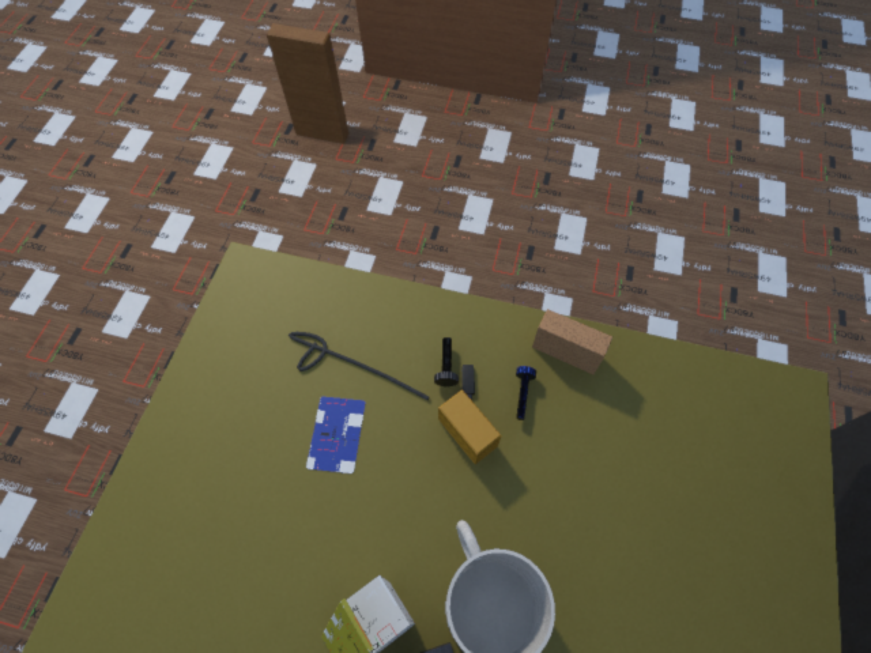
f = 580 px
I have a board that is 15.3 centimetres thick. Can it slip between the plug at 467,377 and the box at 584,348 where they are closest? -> No
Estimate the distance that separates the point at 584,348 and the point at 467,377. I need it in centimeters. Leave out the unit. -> 14.0
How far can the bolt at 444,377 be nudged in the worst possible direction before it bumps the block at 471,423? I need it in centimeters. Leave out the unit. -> 2.0
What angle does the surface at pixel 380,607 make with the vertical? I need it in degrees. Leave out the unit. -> 90
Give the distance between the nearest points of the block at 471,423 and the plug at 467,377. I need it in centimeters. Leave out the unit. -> 0.5
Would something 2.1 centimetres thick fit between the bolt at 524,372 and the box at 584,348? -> Yes
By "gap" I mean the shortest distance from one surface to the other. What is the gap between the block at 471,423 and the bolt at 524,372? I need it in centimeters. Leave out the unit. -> 3.5
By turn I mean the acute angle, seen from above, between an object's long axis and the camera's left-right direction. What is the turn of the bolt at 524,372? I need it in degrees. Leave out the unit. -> 79
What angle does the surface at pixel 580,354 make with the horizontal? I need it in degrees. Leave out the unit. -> 89
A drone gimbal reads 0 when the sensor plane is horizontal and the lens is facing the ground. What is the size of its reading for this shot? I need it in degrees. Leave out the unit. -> 27
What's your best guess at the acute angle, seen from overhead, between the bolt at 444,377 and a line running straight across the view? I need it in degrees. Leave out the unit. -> 88
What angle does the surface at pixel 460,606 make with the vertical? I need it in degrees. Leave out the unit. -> 90
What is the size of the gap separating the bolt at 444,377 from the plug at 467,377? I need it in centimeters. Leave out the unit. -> 0.6
